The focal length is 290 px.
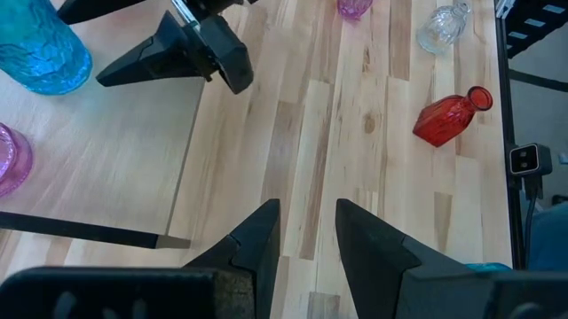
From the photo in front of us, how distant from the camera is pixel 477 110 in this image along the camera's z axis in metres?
0.39

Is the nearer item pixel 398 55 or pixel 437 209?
pixel 437 209

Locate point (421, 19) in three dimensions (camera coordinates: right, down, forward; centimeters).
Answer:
(26.1, -27.5, 55.0)

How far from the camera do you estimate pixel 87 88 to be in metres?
0.26

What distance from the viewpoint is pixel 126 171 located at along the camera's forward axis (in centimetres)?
25.0

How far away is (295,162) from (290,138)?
0.04m

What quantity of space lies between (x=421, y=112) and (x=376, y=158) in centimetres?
12.4

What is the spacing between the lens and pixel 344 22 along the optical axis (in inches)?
20.37

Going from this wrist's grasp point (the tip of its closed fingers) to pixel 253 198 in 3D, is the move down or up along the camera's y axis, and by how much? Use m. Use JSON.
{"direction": "down", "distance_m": 0.033}

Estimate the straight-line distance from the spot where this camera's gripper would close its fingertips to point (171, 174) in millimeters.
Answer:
184

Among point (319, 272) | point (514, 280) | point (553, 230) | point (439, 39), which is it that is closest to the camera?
point (514, 280)

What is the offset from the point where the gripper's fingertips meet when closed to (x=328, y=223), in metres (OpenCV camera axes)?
(0.052, 0.070, 0.306)

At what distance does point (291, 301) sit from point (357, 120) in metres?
0.29

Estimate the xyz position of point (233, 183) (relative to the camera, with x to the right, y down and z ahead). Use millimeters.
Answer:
(-74, 31, 408)

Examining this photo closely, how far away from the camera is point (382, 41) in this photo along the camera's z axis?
52.0cm

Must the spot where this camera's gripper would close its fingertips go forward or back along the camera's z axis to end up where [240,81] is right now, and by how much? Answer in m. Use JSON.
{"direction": "forward", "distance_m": 0.106}

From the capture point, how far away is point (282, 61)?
0.47 metres

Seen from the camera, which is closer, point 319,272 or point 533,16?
point 319,272

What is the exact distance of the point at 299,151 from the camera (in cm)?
43.8

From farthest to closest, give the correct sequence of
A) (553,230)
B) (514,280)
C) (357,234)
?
(553,230) > (357,234) > (514,280)

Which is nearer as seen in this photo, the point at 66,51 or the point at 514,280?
the point at 514,280

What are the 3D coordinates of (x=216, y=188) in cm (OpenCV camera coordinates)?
(-9.8, 3.7, 40.3)

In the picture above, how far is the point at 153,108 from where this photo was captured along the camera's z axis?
0.27 m

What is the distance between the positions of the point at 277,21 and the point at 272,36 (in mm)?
33

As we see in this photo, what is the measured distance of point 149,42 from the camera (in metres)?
0.20

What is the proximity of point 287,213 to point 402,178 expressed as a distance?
192mm
